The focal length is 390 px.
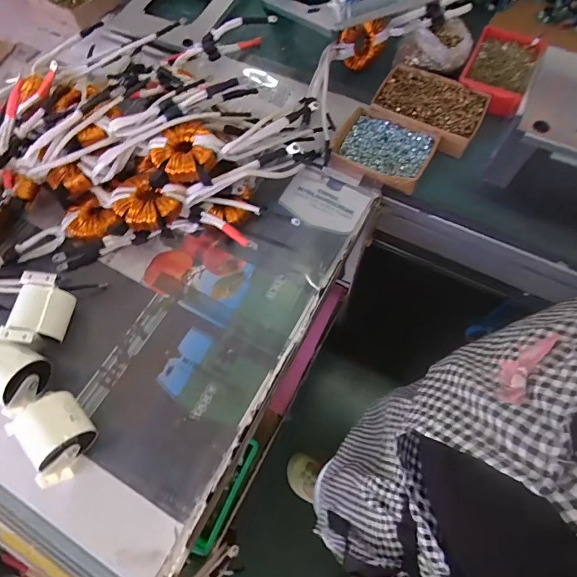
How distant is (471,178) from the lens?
738 mm

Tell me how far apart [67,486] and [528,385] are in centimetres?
58.6

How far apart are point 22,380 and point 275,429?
1.880 ft

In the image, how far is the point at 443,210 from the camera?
0.736 metres

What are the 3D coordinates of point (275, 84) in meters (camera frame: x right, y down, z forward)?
(-0.028, -0.456, 0.879)

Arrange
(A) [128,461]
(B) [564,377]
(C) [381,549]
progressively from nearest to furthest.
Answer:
(B) [564,377] → (C) [381,549] → (A) [128,461]

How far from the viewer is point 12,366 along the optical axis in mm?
548

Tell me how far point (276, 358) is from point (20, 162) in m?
0.525

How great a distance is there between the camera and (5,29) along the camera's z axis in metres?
1.038

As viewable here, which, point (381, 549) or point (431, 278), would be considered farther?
point (431, 278)

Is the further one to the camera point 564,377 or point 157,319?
point 157,319

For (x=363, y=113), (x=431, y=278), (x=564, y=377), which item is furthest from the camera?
(x=431, y=278)

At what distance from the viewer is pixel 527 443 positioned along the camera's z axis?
215 mm

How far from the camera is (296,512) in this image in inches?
51.89

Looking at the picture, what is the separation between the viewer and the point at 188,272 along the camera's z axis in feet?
2.238

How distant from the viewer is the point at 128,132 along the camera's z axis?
0.661 metres

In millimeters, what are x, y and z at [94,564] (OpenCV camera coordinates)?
(-251, 357, 509)

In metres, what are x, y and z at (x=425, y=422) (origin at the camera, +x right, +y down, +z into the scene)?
(0.099, 0.097, 0.284)

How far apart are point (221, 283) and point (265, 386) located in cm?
19.3

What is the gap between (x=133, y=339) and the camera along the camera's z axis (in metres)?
0.630

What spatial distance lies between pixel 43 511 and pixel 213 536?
1.338ft

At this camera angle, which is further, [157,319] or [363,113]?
[363,113]

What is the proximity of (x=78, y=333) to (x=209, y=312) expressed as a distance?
22.2 cm
